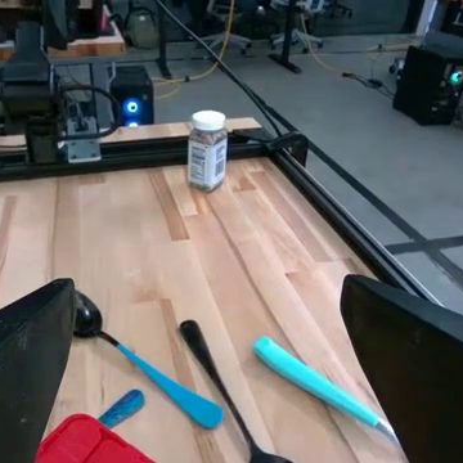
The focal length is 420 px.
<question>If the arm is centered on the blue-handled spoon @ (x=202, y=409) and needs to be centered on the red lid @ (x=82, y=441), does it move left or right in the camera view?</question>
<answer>left</answer>
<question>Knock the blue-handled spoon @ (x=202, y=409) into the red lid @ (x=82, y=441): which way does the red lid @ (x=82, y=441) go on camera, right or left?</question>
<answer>left</answer>
